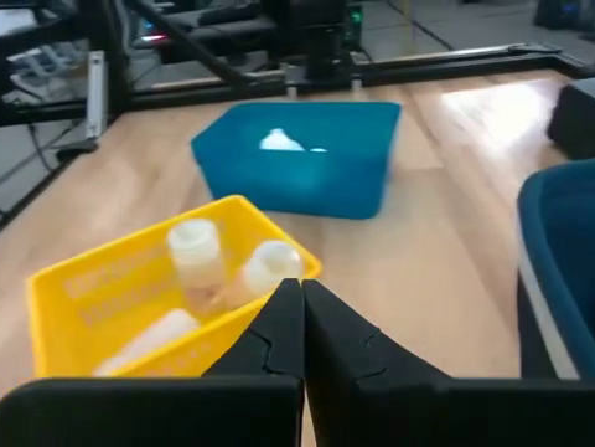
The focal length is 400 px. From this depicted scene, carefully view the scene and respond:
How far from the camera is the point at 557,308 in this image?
0.398 ft

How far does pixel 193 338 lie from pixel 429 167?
1.071ft

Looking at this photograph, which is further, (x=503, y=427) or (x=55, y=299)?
(x=55, y=299)

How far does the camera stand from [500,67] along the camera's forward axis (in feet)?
2.21

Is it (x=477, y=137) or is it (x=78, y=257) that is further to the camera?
(x=477, y=137)

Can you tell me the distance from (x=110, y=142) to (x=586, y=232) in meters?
0.59

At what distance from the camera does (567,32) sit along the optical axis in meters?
4.11

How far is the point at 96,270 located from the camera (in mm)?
261

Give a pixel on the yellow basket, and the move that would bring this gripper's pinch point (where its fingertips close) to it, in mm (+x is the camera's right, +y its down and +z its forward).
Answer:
(98, 298), offset (-140, 33, 159)

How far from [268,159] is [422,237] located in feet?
0.47

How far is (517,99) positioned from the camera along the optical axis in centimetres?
57.0

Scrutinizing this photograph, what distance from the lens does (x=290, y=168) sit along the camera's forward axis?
0.35 meters

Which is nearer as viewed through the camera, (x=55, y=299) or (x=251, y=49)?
(x=55, y=299)

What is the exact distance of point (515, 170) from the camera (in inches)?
16.26

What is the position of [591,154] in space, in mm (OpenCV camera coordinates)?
(269, -63, 387)

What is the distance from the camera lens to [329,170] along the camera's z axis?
13.32 inches

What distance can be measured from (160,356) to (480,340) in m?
0.19

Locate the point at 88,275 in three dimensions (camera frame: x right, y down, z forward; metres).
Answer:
(-0.141, 0.035, 0.260)
